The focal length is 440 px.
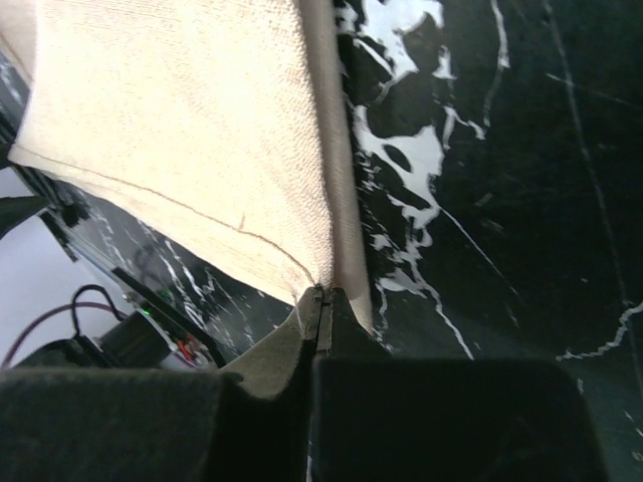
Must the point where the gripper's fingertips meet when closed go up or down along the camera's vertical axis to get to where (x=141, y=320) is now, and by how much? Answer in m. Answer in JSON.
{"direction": "down", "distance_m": 0.066}

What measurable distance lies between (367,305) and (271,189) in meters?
0.057

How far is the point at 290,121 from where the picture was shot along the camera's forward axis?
123mm

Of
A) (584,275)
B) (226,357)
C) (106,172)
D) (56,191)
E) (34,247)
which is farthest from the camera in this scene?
(34,247)

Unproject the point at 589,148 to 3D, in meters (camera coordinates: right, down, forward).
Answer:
(0.051, -0.018, 0.080)

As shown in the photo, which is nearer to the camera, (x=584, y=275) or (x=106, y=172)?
(x=584, y=275)

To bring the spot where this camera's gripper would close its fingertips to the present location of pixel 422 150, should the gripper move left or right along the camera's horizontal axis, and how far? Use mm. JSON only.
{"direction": "right", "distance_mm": 25}

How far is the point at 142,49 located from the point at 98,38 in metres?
0.029

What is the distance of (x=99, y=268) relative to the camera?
60.9cm

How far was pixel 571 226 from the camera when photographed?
0.092m

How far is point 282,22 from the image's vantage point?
4.09 inches

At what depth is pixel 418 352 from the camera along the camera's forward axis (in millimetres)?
169

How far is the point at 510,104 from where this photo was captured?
0.282ft

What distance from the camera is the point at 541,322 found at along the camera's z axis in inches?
4.52

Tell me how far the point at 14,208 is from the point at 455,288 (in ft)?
0.818

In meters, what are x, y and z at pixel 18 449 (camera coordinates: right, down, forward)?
(-0.021, 0.014, 0.030)

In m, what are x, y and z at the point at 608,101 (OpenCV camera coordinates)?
(0.051, -0.025, 0.074)

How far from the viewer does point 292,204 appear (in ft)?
0.480

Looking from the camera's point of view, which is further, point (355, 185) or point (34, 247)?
point (34, 247)

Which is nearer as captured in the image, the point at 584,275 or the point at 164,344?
the point at 584,275

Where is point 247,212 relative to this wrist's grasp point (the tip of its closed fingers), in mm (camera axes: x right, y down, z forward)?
(-29, -30, 22)

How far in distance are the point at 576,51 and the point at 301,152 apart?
0.074 meters

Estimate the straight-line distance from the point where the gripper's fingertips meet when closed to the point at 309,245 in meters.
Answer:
0.019

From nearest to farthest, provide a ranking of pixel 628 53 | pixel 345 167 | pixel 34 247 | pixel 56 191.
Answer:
1. pixel 628 53
2. pixel 345 167
3. pixel 56 191
4. pixel 34 247

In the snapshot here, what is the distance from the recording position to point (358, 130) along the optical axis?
0.394ft

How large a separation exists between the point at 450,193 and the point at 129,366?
43.2 cm
